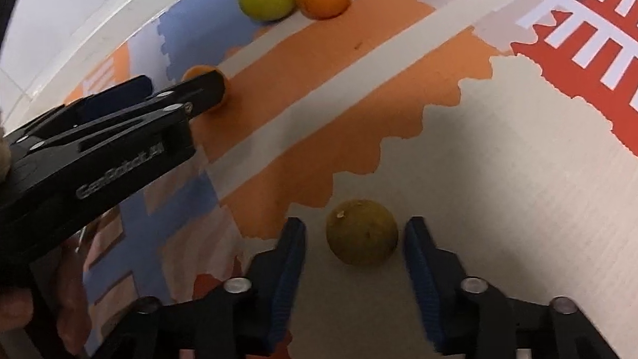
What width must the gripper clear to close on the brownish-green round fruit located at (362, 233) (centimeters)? 2.7 cm
